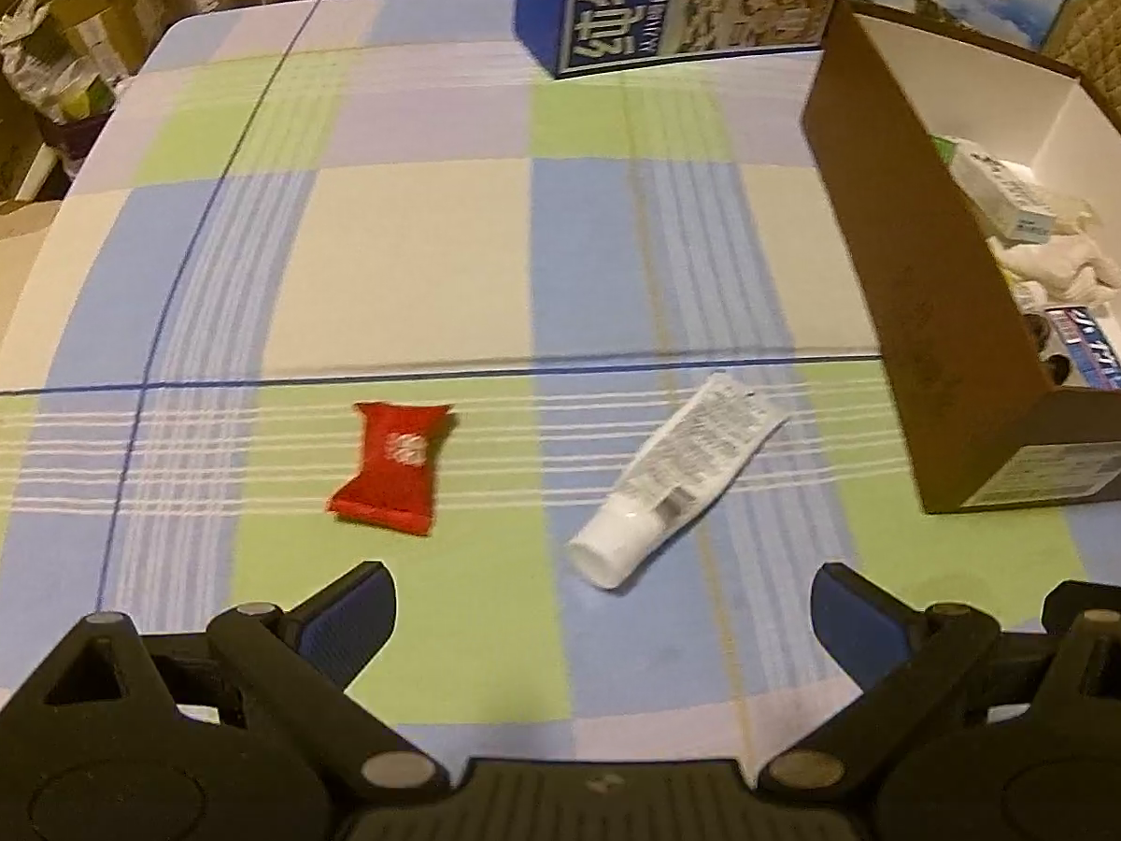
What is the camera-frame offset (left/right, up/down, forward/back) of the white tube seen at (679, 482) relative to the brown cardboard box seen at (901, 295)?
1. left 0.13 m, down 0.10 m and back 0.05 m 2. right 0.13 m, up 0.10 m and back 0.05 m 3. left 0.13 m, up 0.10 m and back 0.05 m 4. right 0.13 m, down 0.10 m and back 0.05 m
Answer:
1
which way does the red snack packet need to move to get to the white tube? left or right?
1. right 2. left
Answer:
1
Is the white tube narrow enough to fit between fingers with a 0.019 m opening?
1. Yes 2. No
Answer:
2
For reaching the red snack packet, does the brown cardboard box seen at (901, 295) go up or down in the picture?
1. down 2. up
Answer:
1
